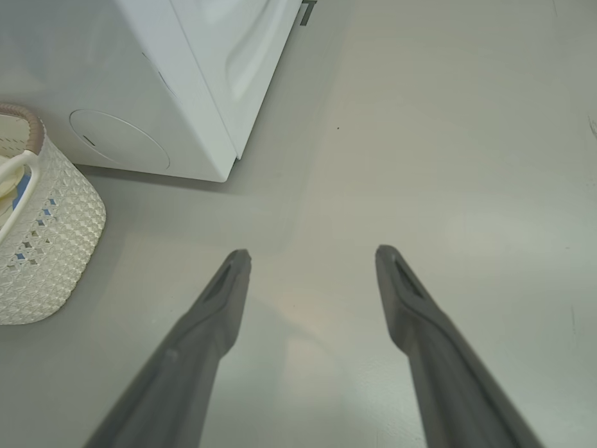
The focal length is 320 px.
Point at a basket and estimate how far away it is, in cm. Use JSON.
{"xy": [7, 285], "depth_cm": 28.6}
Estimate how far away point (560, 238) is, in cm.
35.7
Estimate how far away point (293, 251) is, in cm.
37.1
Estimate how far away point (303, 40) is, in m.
0.55
